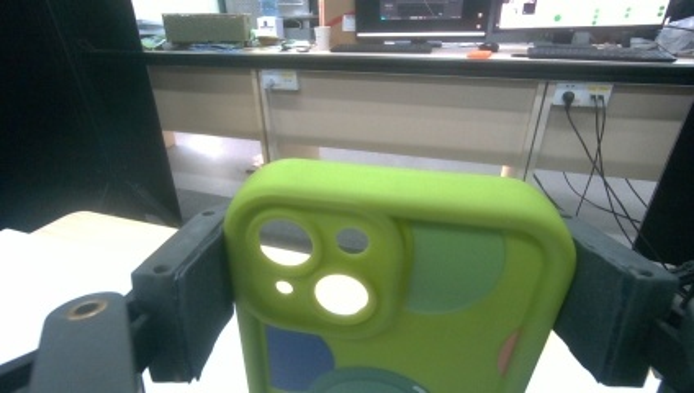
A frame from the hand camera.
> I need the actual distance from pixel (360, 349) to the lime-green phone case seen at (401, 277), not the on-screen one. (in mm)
24 mm
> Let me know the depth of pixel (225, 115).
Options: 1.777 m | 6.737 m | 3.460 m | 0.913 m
1.777 m
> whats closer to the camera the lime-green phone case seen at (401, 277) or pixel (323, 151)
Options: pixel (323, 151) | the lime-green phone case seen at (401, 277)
the lime-green phone case seen at (401, 277)
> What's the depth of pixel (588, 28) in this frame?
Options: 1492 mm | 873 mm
1492 mm
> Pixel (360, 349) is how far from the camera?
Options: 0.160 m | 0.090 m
0.090 m
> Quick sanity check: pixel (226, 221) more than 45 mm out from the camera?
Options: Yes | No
Yes
